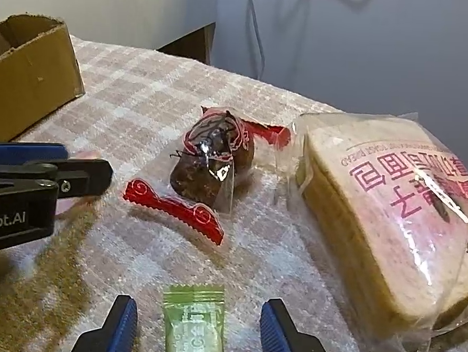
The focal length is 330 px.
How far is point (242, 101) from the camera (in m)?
0.211
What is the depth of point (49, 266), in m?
0.147
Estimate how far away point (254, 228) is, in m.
0.150
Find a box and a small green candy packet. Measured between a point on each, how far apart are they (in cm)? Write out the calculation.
Box: at (2, 79), depth ≈ 17.4 cm
Small green candy packet: at (194, 310), depth ≈ 12.4 cm
Offset across the image ≈ 18.3 cm
Depth offset = 17.4 − 12.4 = 5.0 cm
Total distance = √(offset across the image² + depth offset²) = √(18.3² + 5.0²) = 19.0 cm
